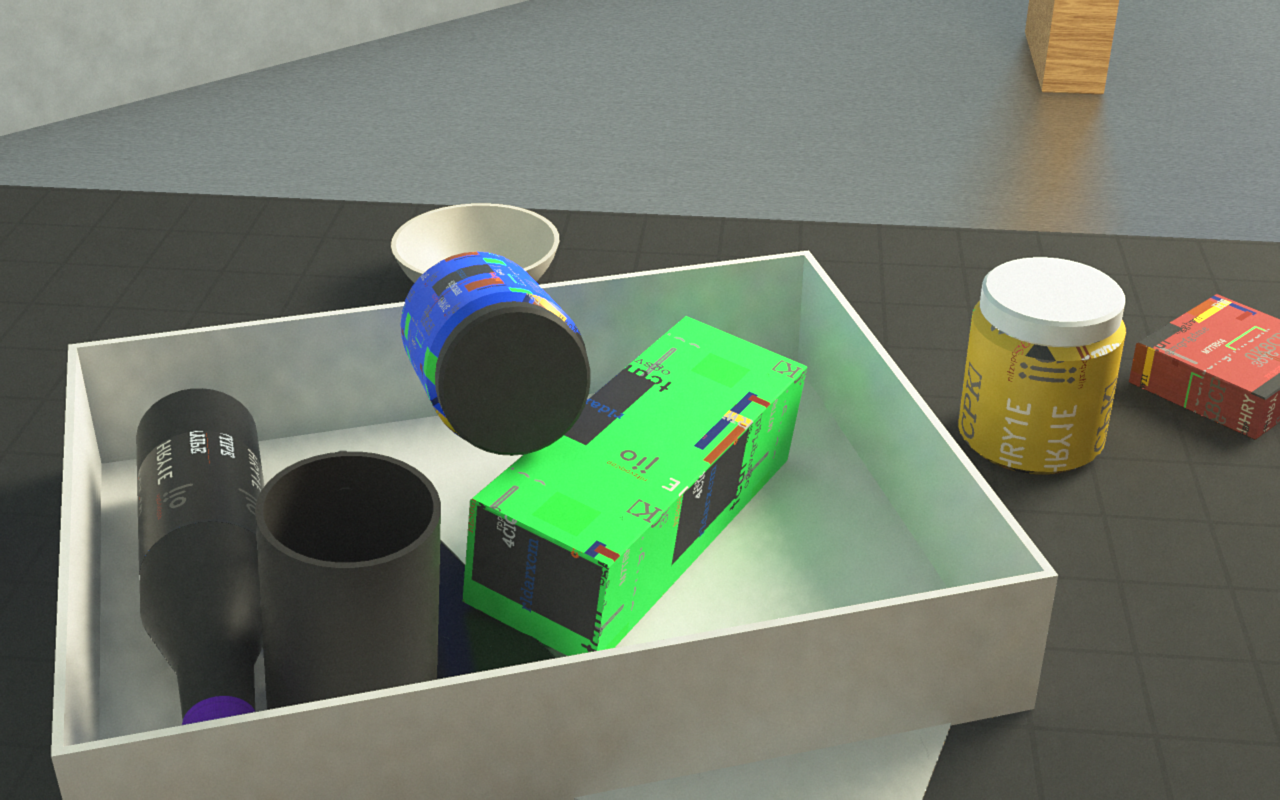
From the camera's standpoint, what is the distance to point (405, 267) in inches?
39.23

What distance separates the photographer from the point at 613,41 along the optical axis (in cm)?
365.5

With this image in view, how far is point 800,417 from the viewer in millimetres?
911

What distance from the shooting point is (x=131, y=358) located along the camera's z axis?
84.5 cm

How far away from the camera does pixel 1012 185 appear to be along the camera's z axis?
3.034 meters

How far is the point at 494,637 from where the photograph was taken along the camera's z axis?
74.4 cm

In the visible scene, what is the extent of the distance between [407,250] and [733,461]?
33.3 centimetres

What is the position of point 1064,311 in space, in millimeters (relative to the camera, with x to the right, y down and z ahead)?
(214, -45, 828)

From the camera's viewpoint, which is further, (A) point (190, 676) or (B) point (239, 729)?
(A) point (190, 676)

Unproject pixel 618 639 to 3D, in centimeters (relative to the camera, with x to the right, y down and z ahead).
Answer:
(-1.0, 10.9, 74.6)

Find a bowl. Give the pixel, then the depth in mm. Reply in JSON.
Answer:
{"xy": [476, 234], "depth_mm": 1066}

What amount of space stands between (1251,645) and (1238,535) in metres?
0.085

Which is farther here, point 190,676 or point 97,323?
point 97,323

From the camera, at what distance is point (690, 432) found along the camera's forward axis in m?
0.781

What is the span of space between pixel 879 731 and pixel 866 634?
0.190 feet

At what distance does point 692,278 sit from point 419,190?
2.169m

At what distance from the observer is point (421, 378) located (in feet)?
2.507

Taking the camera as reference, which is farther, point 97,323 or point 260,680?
point 97,323
